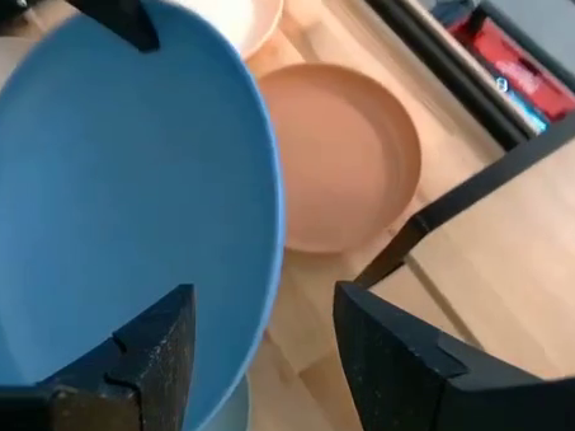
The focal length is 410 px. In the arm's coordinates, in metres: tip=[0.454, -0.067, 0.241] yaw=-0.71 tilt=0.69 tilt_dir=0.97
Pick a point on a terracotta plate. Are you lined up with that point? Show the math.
Terracotta plate: at (348, 139)
Where the gripper would land if lowered straight down: (266, 310)
Gap right in the image ~ 0.084 m
Gap up in the image ~ 0.188 m
Image right, in the arm's axes = (cos(yaw), sin(yaw)) = (cos(-0.71), sin(-0.71)) = (0.758, -0.652)
Image up, in the arm's axes = (-sin(yaw), cos(yaw)) = (0.652, 0.758)
Move = gap right * image right + gap up * image up = 0.084 * (0.758, -0.652) + 0.188 * (0.652, 0.758) = (0.186, 0.088) m
New position = tip + move = (0.454, -0.067) + (0.186, 0.088) = (0.640, 0.021) m
Length of the move = sqrt(0.186**2 + 0.088**2) = 0.206 m
Lined up (within 0.02 m)? 0.206 >= 0.02, so no
